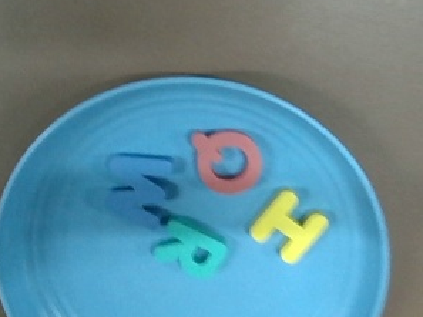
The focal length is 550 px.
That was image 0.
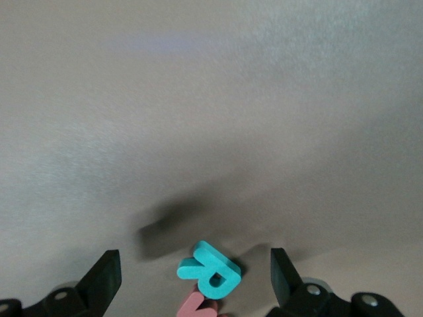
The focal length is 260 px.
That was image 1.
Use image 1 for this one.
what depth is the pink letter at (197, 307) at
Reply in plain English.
The distance between the lens and the pink letter at (197, 307) is 16.0 centimeters.
